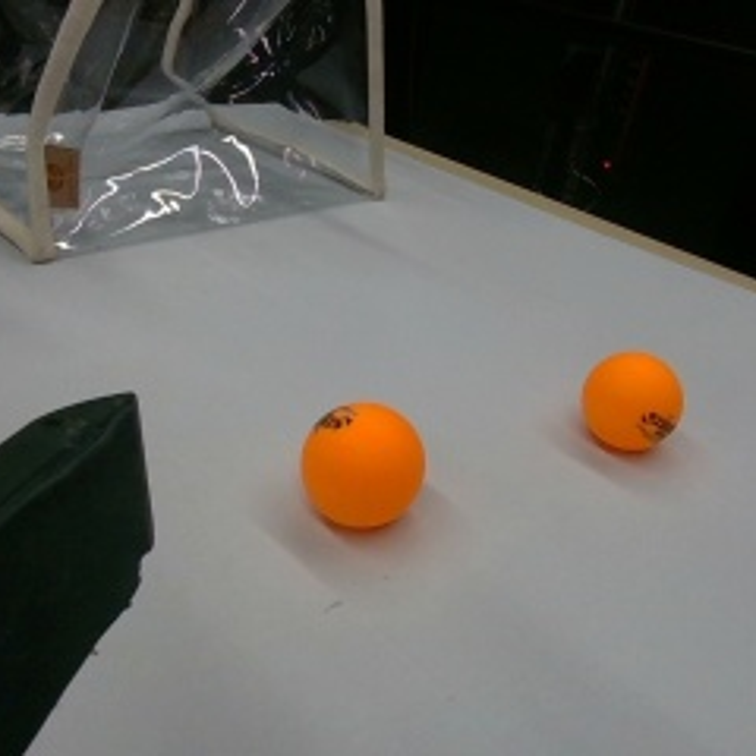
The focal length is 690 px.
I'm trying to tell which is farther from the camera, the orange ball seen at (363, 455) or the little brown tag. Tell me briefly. My answer is the little brown tag.
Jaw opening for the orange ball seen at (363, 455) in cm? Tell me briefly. That'd be about 4 centimeters.
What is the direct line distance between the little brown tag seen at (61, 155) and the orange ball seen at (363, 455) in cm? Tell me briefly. Somewhere around 26 centimeters.
